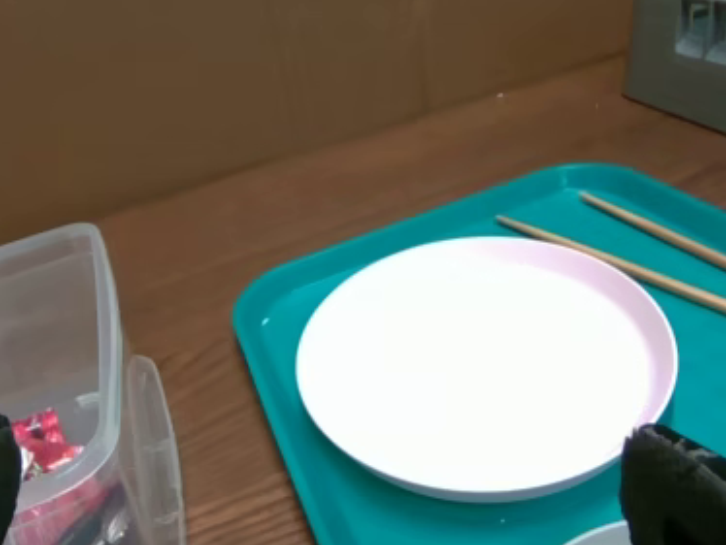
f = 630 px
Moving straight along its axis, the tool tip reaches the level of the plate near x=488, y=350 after 0.204 m.
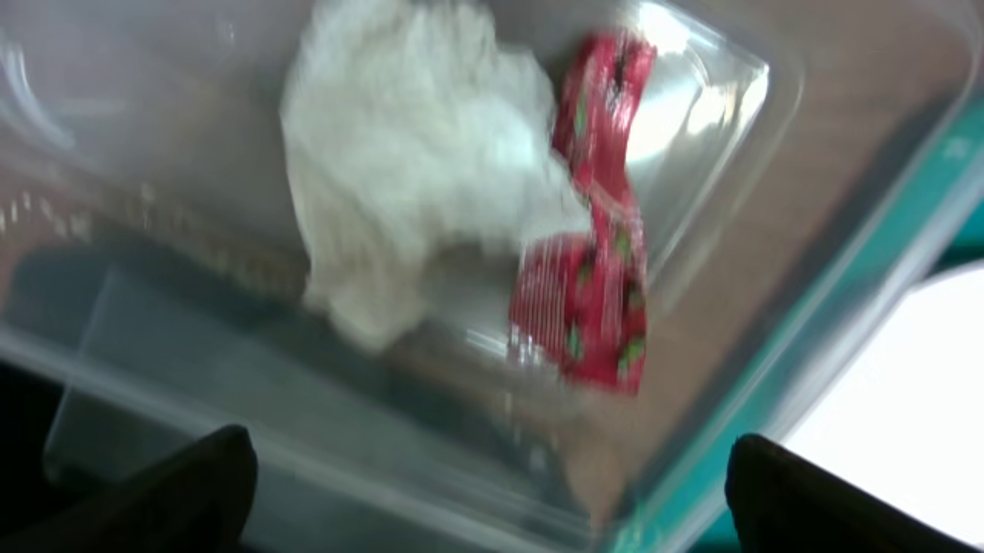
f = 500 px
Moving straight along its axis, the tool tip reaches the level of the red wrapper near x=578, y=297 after 0.101 m.
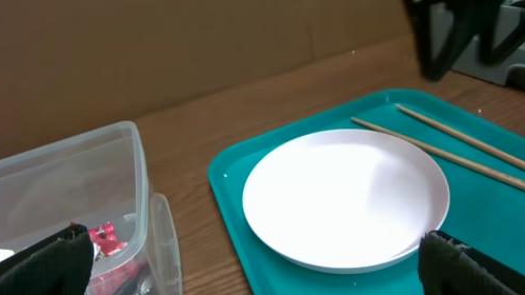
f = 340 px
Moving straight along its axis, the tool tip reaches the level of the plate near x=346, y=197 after 0.194 m.
